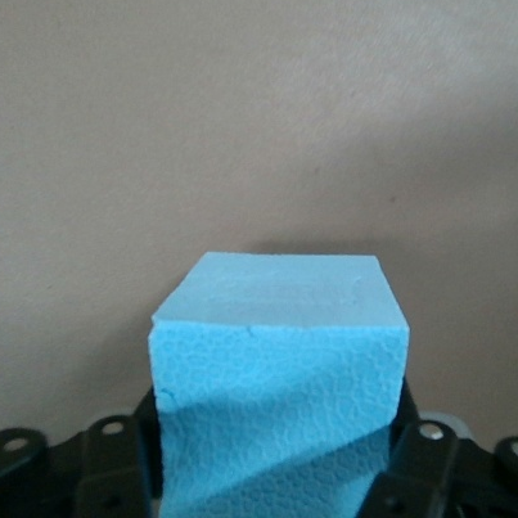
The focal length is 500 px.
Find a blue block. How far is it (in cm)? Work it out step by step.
Position in the image: (279, 350)
Opposite edges: (153, 385), (400, 385)
Apparent span = 400 - 153 = 247 px
Physical span ≈ 5.9 cm
Distance = focal length × physical span / apparent span = 500 × 5.9 / 247 = 11.9 cm
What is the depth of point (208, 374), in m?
0.12
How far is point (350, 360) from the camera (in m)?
0.12
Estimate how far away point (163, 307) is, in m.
0.12
